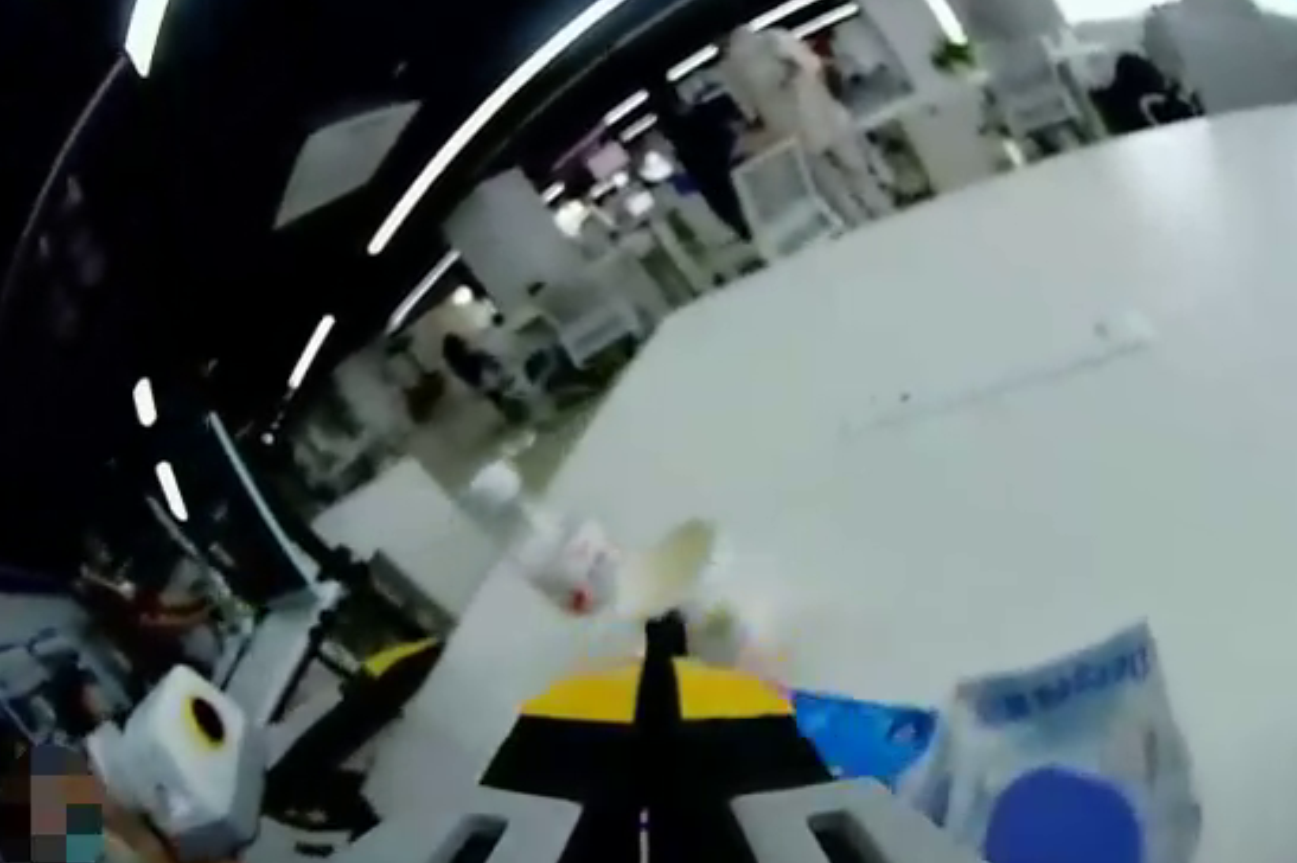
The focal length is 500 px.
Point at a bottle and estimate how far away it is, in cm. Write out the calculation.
Location: (565, 553)
Endpoints: (517, 568), (562, 515)
Size in the image = sqrt((562 - 517)^2 + (568 - 515)^2) = 70 px
Physical size ≈ 4.5 cm
Distance from the camera = focal length * physical size / size in the image = 500 * 4.5 / 70 = 32.1 cm
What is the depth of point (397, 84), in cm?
228.0
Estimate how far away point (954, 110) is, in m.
1.96
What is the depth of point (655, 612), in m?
0.27
